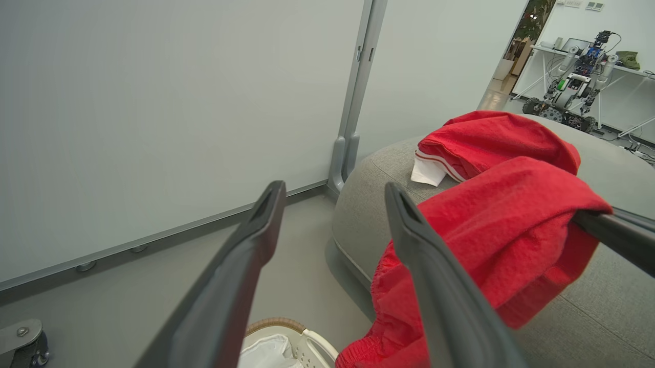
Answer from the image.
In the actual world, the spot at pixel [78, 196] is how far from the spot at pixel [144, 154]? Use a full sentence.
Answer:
Taking depth into account, the spot at pixel [78, 196] and the spot at pixel [144, 154] are 5.1 in apart.
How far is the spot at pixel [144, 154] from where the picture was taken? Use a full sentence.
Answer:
The distance between the camera and the spot at pixel [144, 154] comes out to 17.9 in.
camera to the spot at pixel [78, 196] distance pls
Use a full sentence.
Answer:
Measured from the camera, the spot at pixel [78, 196] is 16.4 in away.
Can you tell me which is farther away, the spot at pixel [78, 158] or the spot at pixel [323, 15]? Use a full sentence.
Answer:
Comparing the spot at pixel [323, 15] and the spot at pixel [78, 158], the more distant object is the spot at pixel [323, 15].
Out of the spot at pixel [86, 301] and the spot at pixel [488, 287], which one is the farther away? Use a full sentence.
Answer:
Checking the spot at pixel [86, 301] against the spot at pixel [488, 287], the farther from the camera turns out to be the spot at pixel [86, 301].
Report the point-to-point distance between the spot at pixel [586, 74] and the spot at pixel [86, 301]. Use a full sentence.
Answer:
The 3D distance between the spot at pixel [586, 74] and the spot at pixel [86, 301] comes to 142.0 in.
